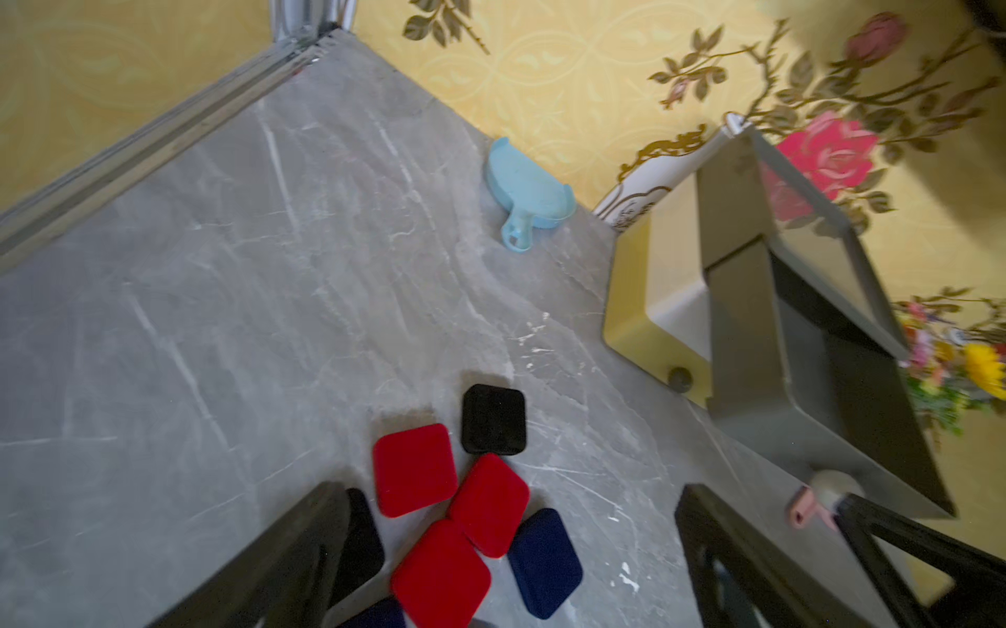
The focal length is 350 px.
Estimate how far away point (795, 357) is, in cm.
35.8
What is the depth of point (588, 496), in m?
0.35
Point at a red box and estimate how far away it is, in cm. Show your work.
Position in the image: (414, 467)
Edge pixels: (374, 479), (453, 462)
Size in pixels = sqrt((453 - 374)**2 + (479 - 462)**2) = 81 px
Physical size ~ 6.0 cm
Depth = focal length * physical size / size in pixels = 350 * 6.0 / 81 = 25.9 cm
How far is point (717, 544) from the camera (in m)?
0.08
